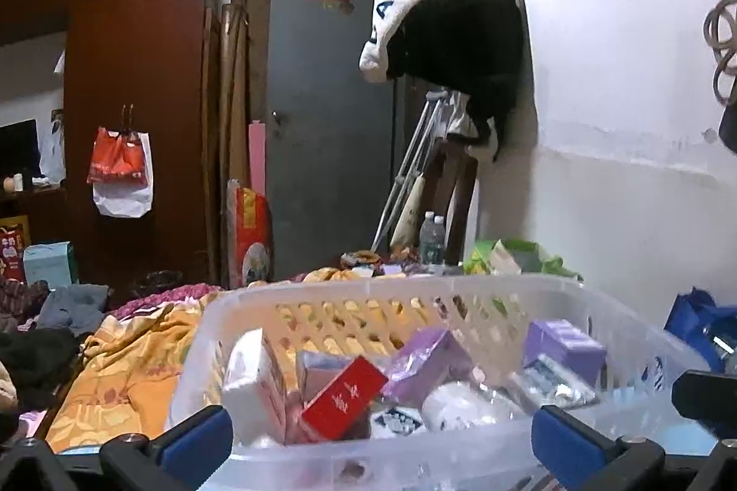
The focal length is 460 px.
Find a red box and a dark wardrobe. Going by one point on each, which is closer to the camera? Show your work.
Red box: pixel (344, 397), depth ≈ 25.0 cm
Dark wardrobe: pixel (133, 81), depth ≈ 187.4 cm
Depths: 25.0 < 187.4
Closer to the camera: red box
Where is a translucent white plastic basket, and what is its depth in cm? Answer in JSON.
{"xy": [381, 286], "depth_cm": 33.5}
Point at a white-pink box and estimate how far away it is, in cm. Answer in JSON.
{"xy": [254, 385], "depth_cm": 24.5}
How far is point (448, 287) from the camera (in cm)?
34.6
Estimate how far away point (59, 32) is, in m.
1.946
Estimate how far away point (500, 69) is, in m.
1.183
